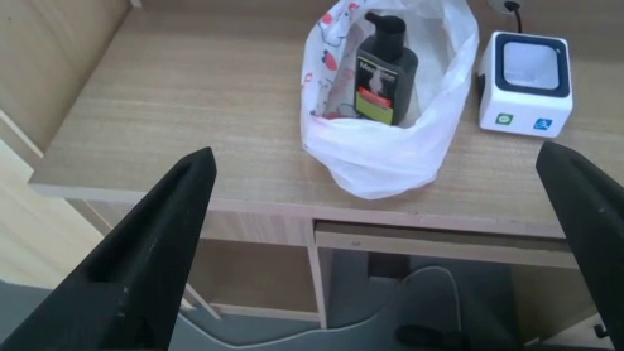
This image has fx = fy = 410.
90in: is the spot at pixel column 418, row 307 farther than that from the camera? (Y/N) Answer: N.
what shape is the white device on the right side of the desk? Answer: It's roughly a cube with rounded corners.
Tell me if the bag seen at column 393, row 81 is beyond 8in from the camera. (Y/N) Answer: Y.
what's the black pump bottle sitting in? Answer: a white plastic bag
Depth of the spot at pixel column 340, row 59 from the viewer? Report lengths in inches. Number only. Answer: 21.0
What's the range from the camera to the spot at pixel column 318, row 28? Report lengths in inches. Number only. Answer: 21.3
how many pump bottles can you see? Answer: one
